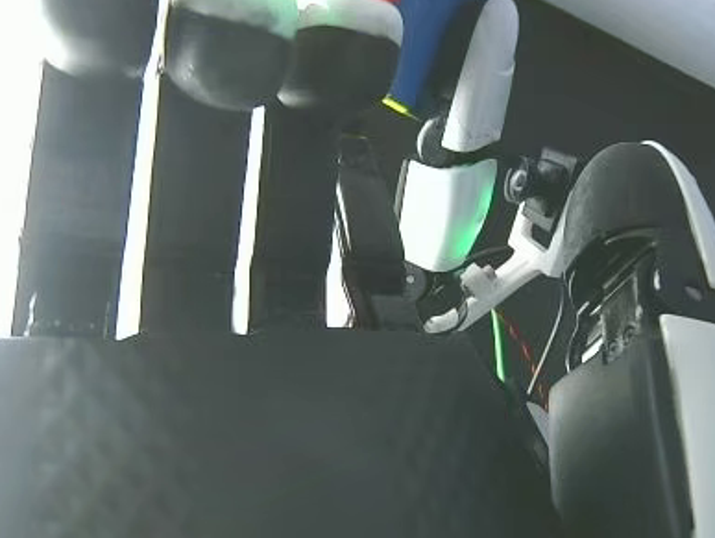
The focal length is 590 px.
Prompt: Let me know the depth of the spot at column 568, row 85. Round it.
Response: As far as I can tell, the spot at column 568, row 85 is 72 centimetres from the camera.

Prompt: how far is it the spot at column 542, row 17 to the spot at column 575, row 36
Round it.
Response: The spot at column 542, row 17 and the spot at column 575, row 36 sit about 5 centimetres from each other.

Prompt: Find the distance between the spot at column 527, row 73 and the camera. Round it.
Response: The spot at column 527, row 73 lies at roughly 73 centimetres from the camera.

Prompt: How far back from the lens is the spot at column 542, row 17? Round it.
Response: The image puts the spot at column 542, row 17 at a depth of 71 centimetres.

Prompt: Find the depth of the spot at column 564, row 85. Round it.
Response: The image puts the spot at column 564, row 85 at a depth of 72 centimetres.

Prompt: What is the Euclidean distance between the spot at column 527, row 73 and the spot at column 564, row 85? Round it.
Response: Between the spot at column 527, row 73 and the spot at column 564, row 85, the distance is 5 centimetres.

